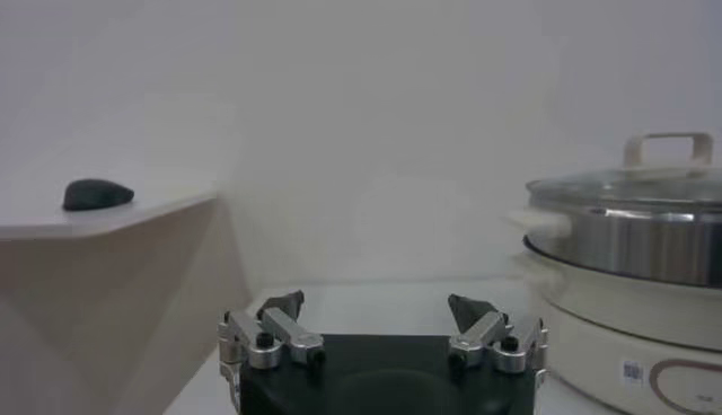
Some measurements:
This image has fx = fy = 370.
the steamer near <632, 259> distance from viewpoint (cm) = 33.9
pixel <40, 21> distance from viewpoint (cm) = 66.9
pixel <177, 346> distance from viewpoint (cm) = 82.0
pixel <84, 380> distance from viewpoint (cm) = 84.4
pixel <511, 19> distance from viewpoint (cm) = 66.5
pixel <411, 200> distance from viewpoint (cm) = 73.5
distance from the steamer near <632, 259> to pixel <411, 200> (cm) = 43.0
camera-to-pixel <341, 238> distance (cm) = 75.3
